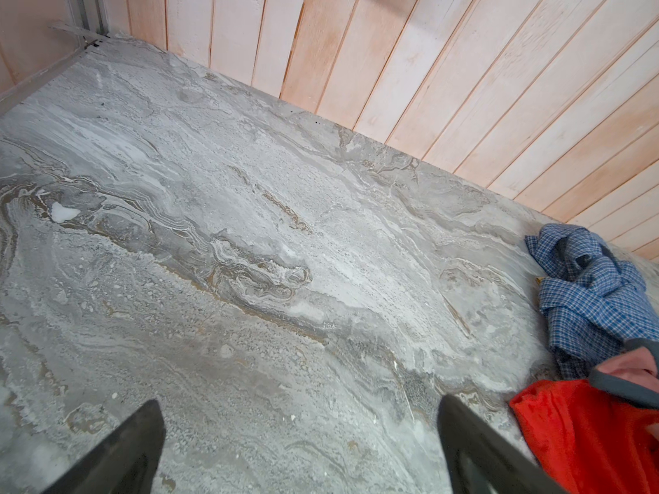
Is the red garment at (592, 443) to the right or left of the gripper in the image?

Right

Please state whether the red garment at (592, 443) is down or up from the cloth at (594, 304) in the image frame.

Down

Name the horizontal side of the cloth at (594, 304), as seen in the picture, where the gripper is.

Left

